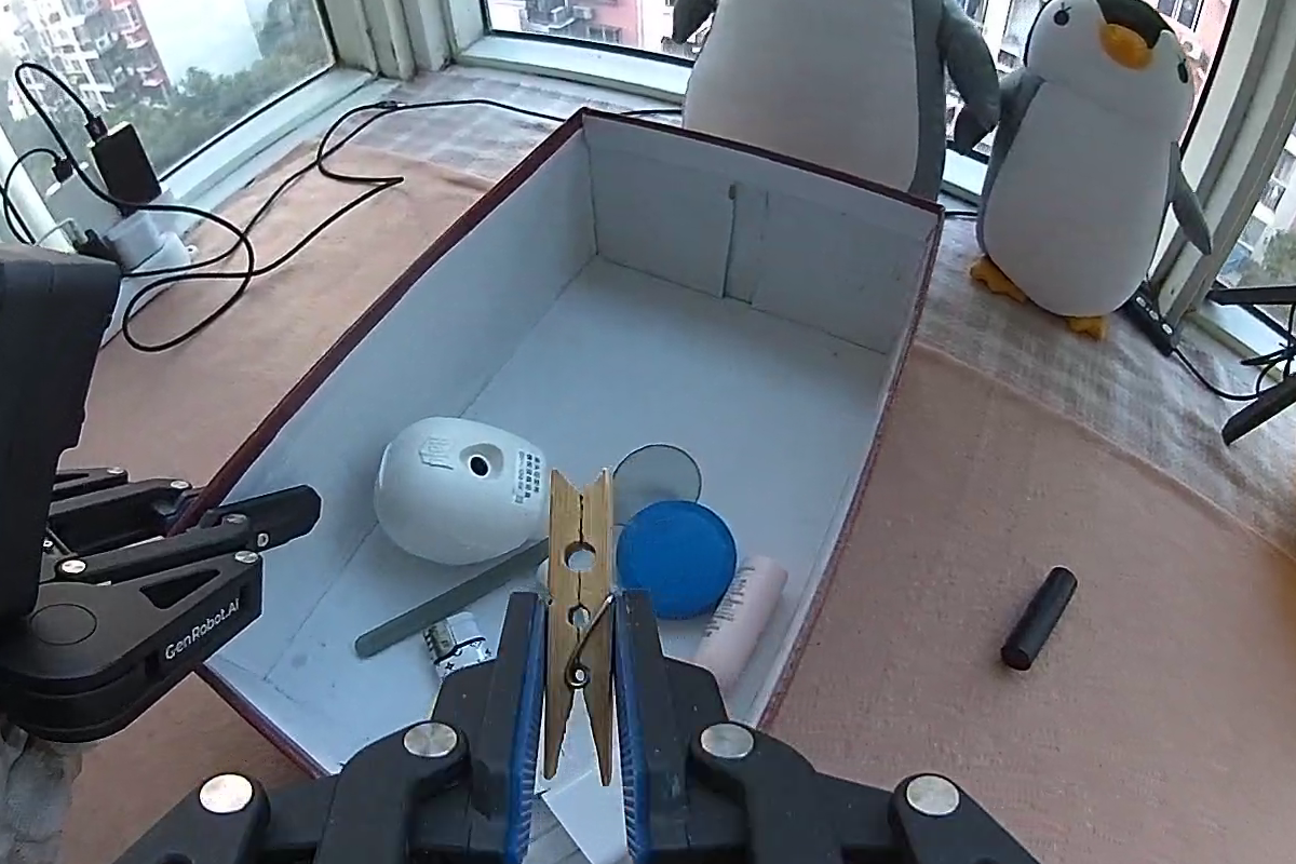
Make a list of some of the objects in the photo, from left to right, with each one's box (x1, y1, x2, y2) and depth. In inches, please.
1. white plastic device: [374, 417, 549, 565]; 9.7 in
2. clear round lid: [612, 444, 702, 526]; 11.3 in
3. blue round lid: [616, 500, 738, 620]; 10.4 in
4. pink tube: [693, 556, 787, 694]; 9.5 in
5. black cylinder: [1000, 566, 1078, 671]; 9.2 in

